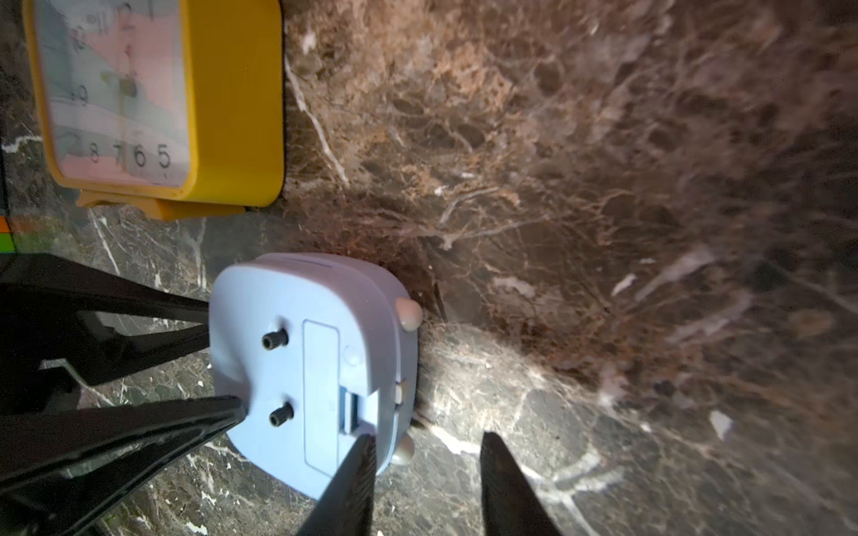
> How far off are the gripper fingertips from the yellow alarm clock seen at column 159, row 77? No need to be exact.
approximately 8 inches
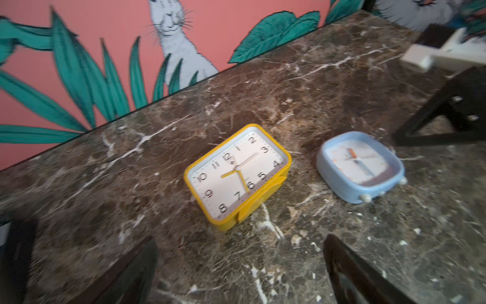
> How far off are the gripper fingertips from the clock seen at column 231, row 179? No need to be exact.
approximately 6 inches
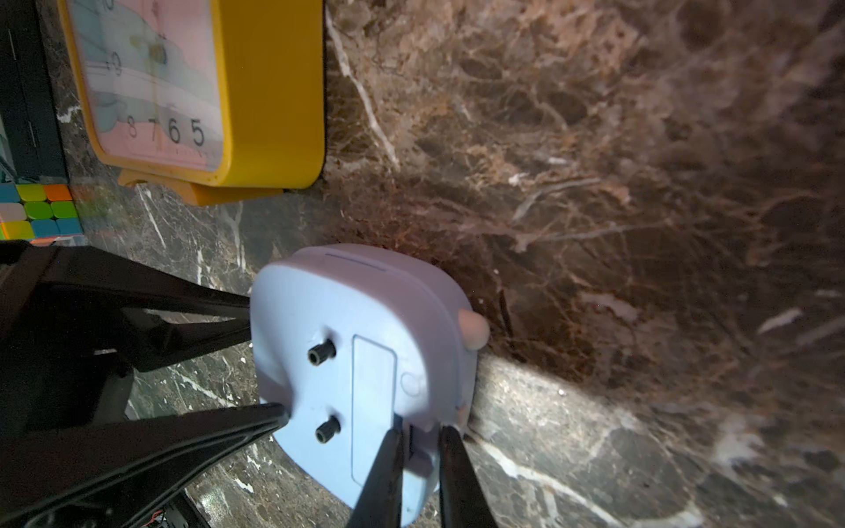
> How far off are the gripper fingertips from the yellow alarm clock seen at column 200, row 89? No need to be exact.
approximately 6 inches
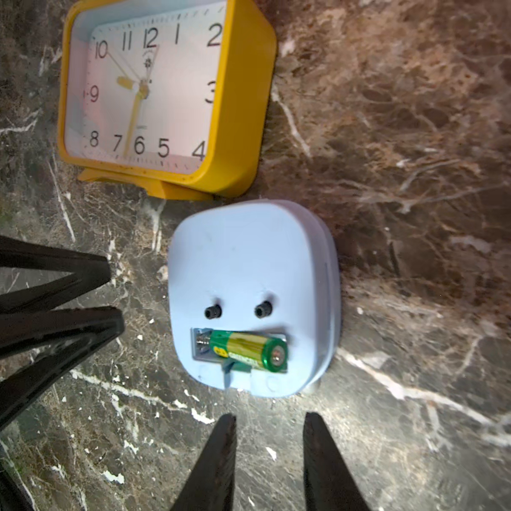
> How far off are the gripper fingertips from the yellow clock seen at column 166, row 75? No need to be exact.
approximately 7 inches
